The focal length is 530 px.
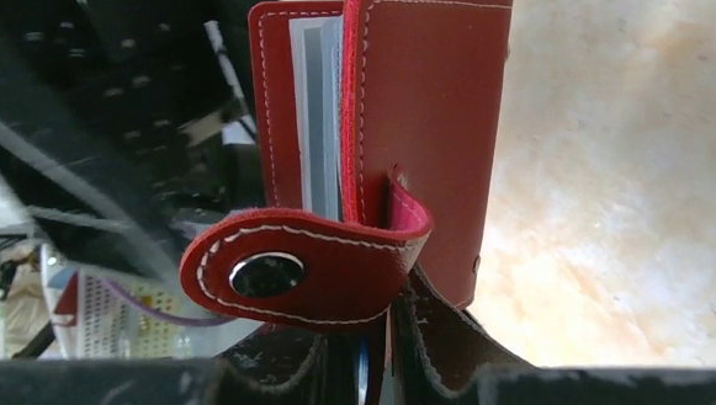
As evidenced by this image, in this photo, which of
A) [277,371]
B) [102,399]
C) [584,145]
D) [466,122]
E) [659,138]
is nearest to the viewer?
[102,399]

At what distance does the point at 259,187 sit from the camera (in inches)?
18.80

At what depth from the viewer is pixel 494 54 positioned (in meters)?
0.14

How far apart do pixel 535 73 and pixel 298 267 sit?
0.23 meters

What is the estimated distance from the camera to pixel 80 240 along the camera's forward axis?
17.9cm

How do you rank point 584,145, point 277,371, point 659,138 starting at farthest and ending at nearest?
point 584,145, point 659,138, point 277,371

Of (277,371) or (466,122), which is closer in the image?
(277,371)

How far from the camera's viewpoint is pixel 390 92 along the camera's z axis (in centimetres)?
10.9

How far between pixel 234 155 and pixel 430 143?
369 mm

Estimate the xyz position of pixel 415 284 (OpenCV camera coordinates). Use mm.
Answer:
(12, 17, 110)

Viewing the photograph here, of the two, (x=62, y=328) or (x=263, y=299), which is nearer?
(x=263, y=299)

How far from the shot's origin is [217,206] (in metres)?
0.46

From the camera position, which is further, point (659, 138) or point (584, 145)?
point (584, 145)

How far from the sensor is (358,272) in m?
0.08

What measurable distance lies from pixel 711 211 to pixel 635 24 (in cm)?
8.6

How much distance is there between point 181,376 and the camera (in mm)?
35

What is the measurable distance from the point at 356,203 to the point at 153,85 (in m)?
0.12

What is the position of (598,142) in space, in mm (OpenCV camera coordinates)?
(112, -28, 240)

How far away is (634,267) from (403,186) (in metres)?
0.16

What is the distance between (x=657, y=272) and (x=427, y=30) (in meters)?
0.17

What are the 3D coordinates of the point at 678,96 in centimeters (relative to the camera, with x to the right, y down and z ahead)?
(13.0, -4.3, 20.7)

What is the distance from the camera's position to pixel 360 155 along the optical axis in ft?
0.35

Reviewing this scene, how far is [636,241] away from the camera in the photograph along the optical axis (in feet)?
0.74
